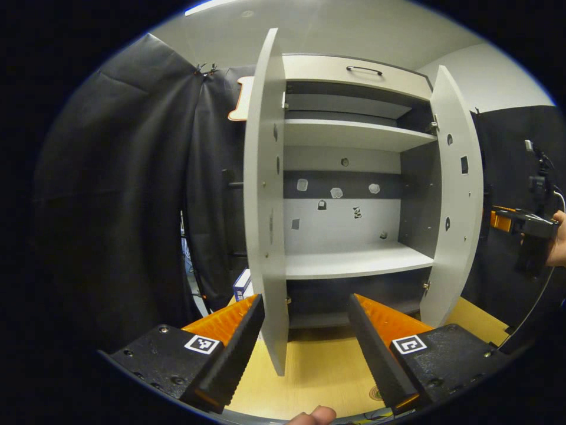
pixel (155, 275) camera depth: 545 millimeters.
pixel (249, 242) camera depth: 199 millimeters.
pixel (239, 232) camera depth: 845 millimeters.
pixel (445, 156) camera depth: 359 millimeters.
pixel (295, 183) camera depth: 680 millimeters.
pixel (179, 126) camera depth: 650 millimeters.
